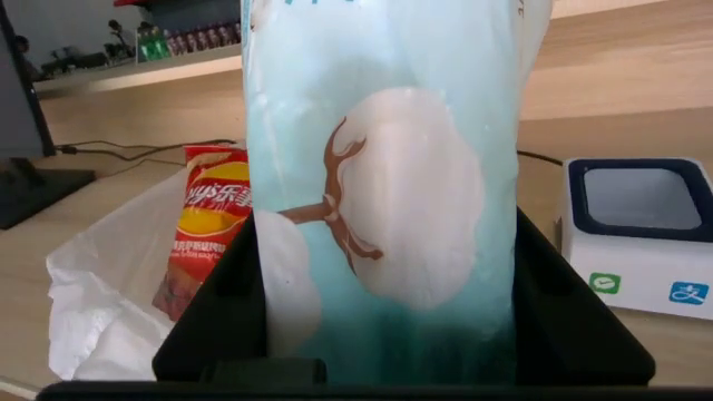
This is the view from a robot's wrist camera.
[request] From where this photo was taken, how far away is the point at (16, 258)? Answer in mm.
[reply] The depth is 517mm.
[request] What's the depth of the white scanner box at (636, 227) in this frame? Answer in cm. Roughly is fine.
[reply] Depth: 26cm.
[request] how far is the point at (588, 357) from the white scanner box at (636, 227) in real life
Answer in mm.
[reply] It comes to 254mm.
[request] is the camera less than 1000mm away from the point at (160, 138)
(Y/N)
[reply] Y
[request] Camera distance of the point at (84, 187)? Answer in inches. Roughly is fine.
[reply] The depth is 28in.
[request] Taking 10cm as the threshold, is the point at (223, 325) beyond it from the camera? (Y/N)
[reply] N
